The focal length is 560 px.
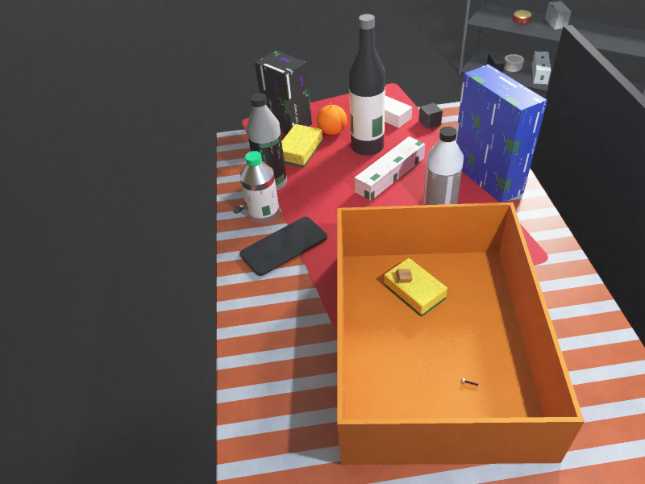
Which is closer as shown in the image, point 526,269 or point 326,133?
point 526,269

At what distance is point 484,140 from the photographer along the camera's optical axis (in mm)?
1107

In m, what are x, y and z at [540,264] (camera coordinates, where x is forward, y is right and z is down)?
(1.021, 0.395, 0.040)

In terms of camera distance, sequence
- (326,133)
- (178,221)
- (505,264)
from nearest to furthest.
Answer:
(505,264) → (326,133) → (178,221)

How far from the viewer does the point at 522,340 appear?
906 millimetres

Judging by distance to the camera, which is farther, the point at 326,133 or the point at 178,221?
the point at 178,221

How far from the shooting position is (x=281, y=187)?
121.4 cm

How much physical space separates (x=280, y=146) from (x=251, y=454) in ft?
1.997

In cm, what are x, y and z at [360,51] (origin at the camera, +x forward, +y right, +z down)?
(112.8, 7.7, -38.2)

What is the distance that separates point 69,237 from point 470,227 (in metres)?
1.833

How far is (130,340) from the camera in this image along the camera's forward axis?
1.921 metres

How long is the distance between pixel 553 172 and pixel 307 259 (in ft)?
2.533

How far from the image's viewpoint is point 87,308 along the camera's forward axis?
2.030 metres

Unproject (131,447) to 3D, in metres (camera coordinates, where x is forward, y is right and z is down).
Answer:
(1.650, -0.558, 0.601)

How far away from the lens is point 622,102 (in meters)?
1.129

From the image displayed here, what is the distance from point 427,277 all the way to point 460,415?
24.2cm

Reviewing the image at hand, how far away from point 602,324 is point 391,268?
360 millimetres

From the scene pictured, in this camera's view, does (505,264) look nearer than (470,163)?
Yes

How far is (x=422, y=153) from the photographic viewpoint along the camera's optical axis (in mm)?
1240

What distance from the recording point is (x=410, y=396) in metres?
0.850

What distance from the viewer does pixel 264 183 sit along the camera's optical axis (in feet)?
3.524

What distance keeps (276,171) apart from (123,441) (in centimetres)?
101.0

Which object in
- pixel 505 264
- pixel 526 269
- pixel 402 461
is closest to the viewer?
pixel 402 461
